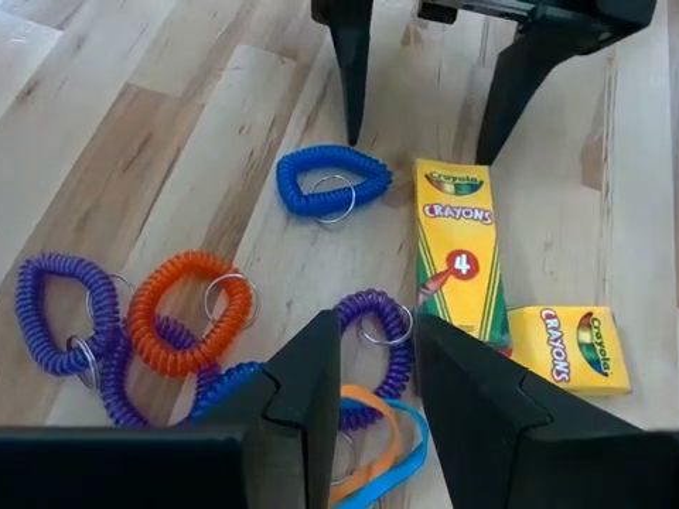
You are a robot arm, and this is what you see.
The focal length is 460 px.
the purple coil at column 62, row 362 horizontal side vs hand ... left
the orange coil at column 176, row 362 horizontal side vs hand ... left
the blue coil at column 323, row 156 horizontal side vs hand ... left
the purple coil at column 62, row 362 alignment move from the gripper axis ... left by 11.4 cm, down by 4.2 cm
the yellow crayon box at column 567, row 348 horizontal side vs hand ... right
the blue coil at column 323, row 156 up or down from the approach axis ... up
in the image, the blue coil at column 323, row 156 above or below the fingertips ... above
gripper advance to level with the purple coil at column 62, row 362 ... 5.3 cm
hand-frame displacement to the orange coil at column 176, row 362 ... left by 7.0 cm, down by 4.0 cm, forward by 5.1 cm
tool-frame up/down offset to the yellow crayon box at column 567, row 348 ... down by 5.3 cm
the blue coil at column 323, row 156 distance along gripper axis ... 13.7 cm
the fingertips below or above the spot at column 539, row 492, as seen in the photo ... above
